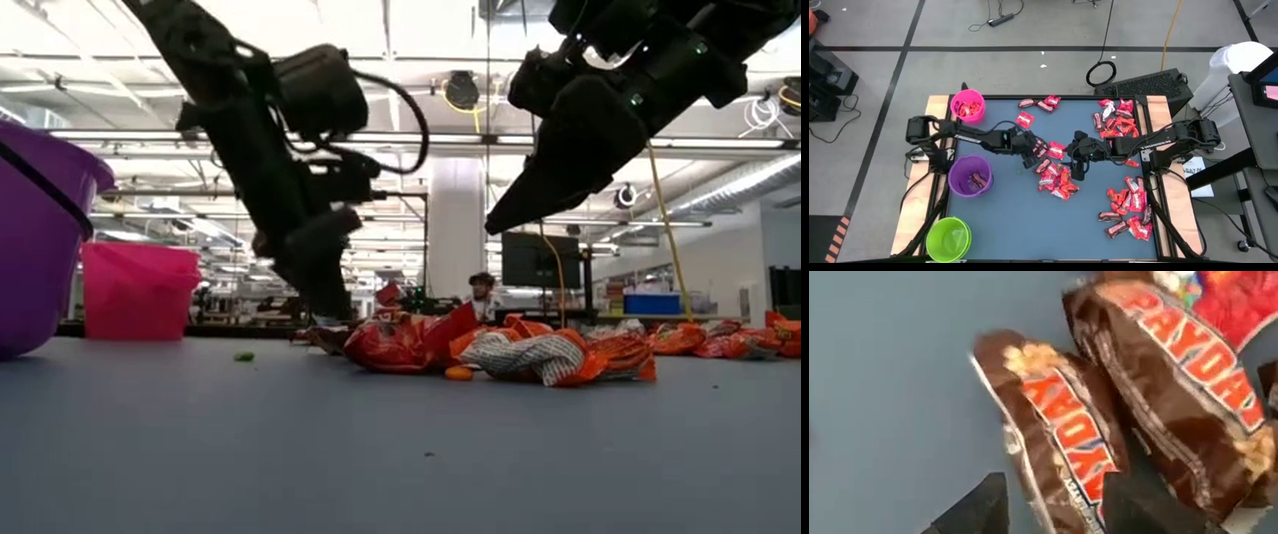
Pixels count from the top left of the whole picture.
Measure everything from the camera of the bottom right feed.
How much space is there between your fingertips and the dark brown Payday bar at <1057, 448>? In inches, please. about 0.7 in
